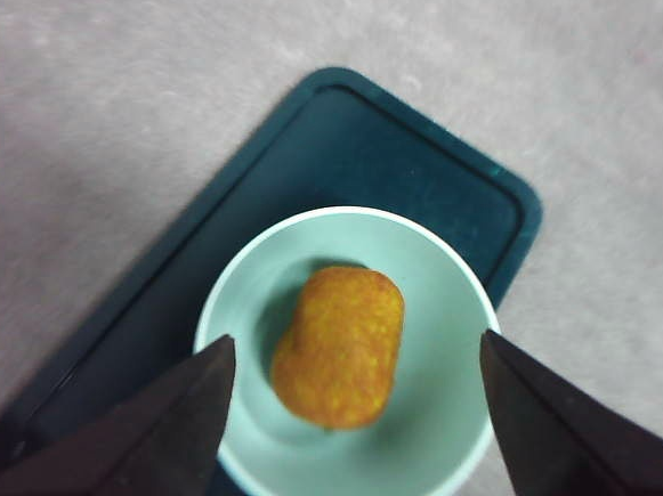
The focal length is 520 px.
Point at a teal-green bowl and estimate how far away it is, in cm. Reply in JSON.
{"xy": [449, 326], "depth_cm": 23.6}
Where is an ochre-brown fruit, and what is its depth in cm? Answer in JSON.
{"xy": [338, 346], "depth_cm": 21.0}
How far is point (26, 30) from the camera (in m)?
0.303
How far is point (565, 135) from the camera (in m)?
0.324
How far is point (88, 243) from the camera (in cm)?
26.4
